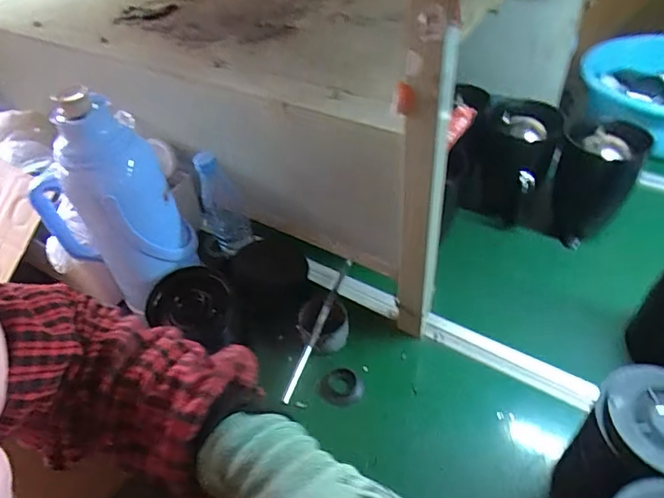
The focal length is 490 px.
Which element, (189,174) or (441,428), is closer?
(441,428)

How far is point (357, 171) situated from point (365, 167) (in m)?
0.017

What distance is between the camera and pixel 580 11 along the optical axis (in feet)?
2.653

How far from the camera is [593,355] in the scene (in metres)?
0.855

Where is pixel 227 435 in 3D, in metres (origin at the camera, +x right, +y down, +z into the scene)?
(-0.060, 0.106, 0.278)

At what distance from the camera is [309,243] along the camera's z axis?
2.656 feet

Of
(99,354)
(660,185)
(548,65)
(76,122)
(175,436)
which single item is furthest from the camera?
(548,65)

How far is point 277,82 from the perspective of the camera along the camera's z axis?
602 mm

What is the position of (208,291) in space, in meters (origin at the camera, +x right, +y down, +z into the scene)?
(-0.183, 0.063, 0.721)

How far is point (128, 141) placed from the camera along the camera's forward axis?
59.2 cm

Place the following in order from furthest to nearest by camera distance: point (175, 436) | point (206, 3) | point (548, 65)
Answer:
point (548, 65)
point (206, 3)
point (175, 436)

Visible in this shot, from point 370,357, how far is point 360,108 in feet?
1.218

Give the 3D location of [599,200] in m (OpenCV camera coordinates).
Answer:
(0.396, -0.071, 0.720)

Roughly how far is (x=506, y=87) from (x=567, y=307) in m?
0.445

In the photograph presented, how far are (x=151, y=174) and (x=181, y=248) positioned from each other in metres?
0.124

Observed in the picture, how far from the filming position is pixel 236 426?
0.283 m

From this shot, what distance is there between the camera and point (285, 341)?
0.774 meters

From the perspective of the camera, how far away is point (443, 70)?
16.79 inches

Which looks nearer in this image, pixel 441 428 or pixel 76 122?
pixel 76 122

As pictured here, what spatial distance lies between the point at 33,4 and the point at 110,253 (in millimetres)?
356

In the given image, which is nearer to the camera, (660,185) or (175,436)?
(175,436)

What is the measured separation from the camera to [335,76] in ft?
1.914

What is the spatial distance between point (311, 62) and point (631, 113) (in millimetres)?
438
